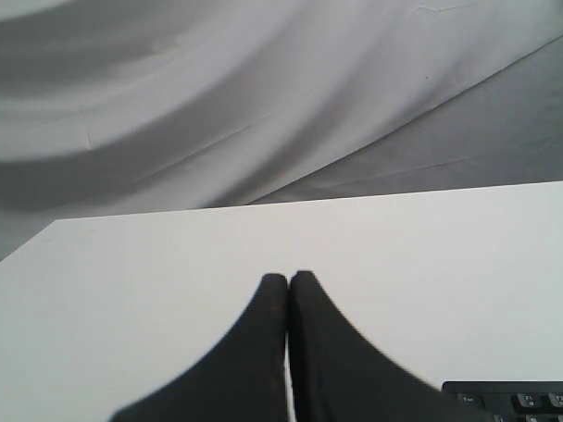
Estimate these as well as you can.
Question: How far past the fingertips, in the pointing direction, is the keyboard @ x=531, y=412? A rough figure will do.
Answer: 12 centimeters.

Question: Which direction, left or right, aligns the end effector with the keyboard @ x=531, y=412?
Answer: Right.

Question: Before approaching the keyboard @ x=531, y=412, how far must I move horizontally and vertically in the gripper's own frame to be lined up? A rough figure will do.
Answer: 15 centimeters right / 15 centimeters down.

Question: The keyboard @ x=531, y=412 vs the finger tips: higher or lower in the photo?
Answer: Lower.

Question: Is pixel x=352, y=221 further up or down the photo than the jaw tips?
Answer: Up.

